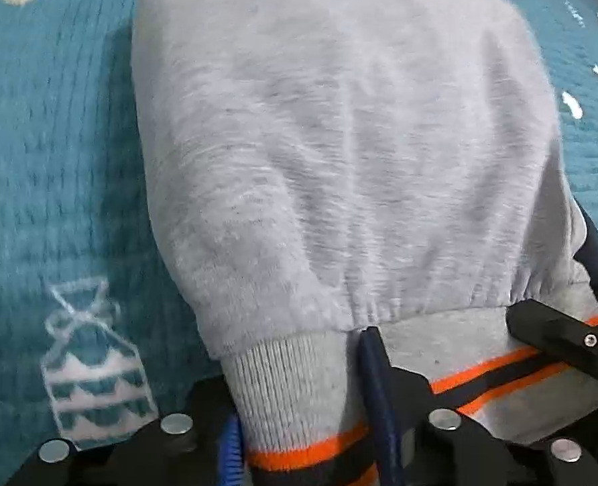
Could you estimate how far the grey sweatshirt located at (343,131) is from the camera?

12.9 cm.

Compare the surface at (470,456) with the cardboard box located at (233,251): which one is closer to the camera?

Not found.

